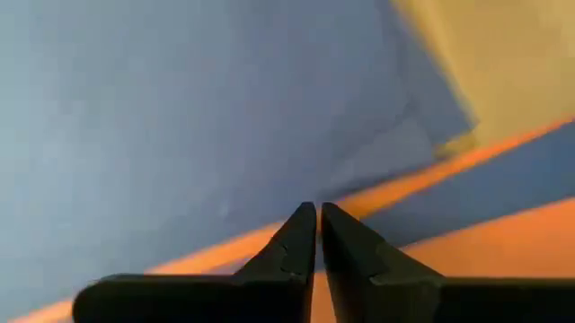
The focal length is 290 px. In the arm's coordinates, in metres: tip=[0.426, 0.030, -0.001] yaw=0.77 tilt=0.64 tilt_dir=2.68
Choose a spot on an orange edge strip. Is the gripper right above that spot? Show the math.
Orange edge strip: at (252, 244)
Spot straight below the gripper: (317, 215)
Error right in the picture ≈ -0.026 m
Error up in the picture ≈ -0.011 m
Picture right, in the arm's axes = (cos(yaw), sin(yaw)) = (cos(0.77), sin(0.77)) = (0.718, 0.696)
Picture up, in the arm's axes = (-sin(yaw), cos(yaw)) = (-0.696, 0.718)
Move = error right * picture right + error up * picture up = -0.026 * (0.718, 0.696) + (-0.011) * (-0.696, 0.718) = (-0.011, -0.026) m
Target = tip + move = (0.426, 0.030) + (-0.011, -0.026) = (0.415, 0.004) m
Length of the move = sqrt((-0.011)^2 + (-0.026)^2) = 0.028 m
Lined up (within 0.02 m)? 0.028 >= 0.02, so no
